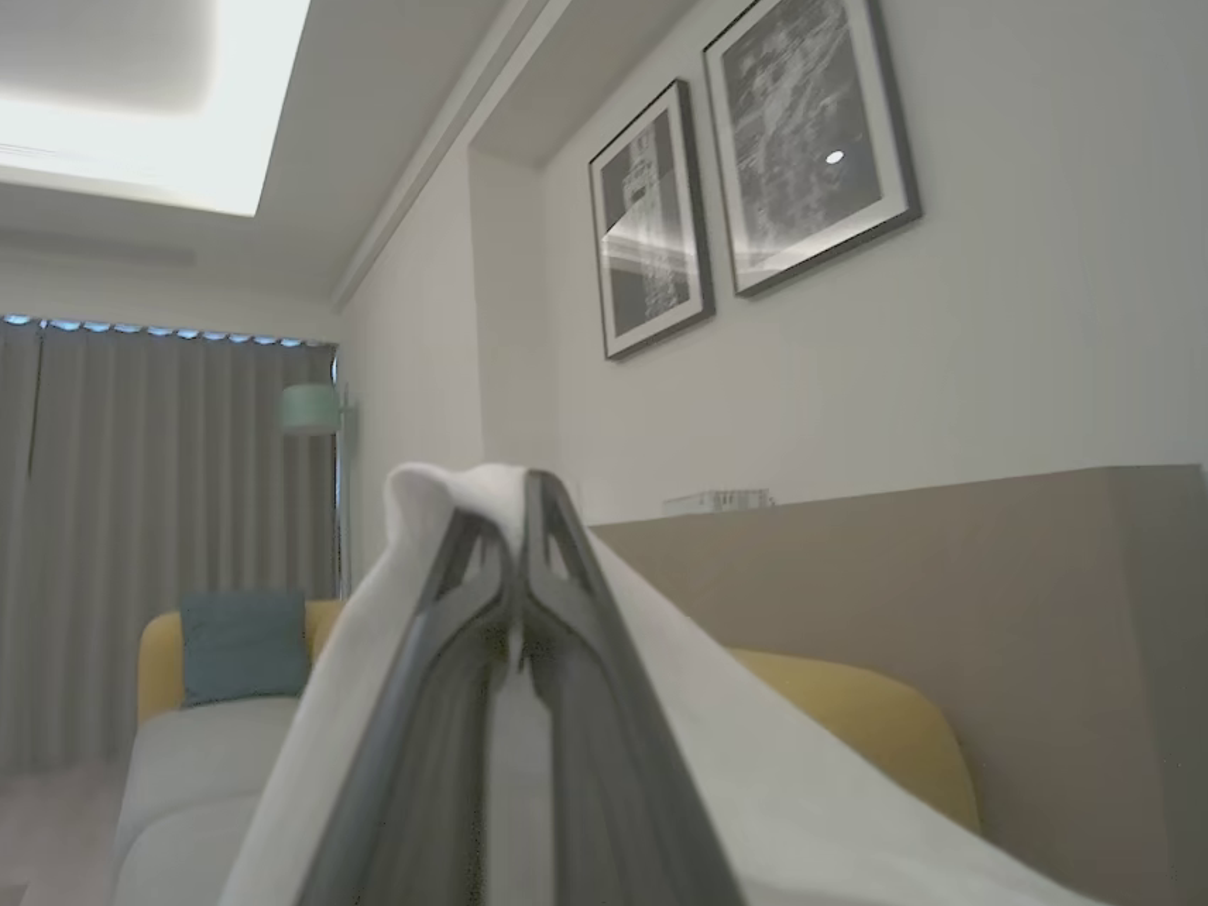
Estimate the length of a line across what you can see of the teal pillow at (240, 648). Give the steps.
Physical span ≈ 43.7 cm
Endpoints: (184, 651), (305, 645)
Apparent span = √((305 - 184)² + (651 - 645)²) = 121 px
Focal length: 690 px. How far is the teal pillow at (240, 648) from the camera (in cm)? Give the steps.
Distance from the camera = focal length × physical span / apparent span = 690 × 43.7 / 121 = 249.2 cm
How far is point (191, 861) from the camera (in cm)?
112.1
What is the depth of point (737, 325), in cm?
158.6
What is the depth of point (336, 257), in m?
3.580
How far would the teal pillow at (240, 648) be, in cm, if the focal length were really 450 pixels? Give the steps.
Distance from the camera = focal length × physical span / apparent span = 450 × 43.7 / 121 = 162.5 cm
